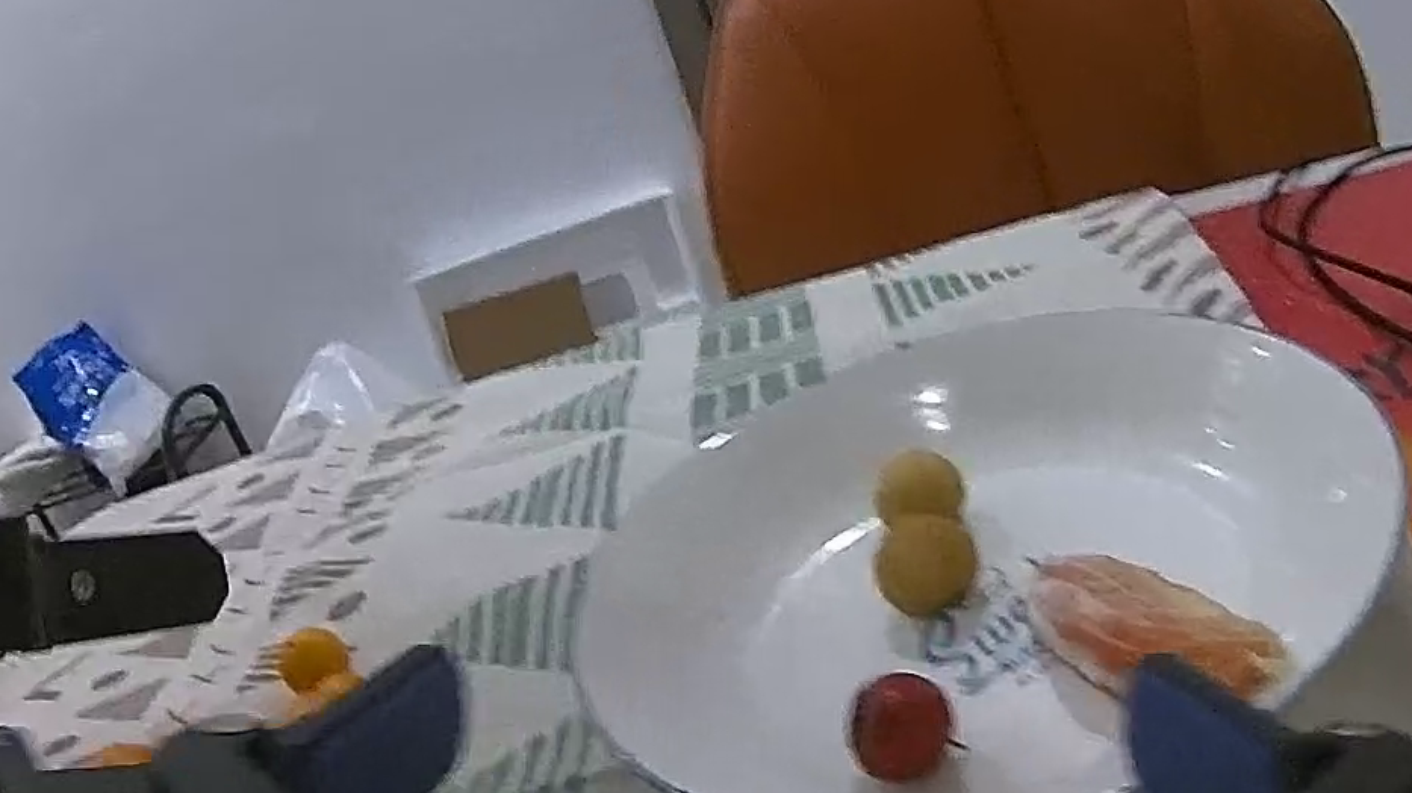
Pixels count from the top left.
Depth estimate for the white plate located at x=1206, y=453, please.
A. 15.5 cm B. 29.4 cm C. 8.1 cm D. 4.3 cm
B. 29.4 cm
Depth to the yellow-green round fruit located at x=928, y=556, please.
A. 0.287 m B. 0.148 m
A. 0.287 m
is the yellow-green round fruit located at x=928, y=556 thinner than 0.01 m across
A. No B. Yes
A. No
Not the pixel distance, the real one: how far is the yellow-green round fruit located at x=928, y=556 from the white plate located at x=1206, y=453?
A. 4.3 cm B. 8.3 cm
B. 8.3 cm
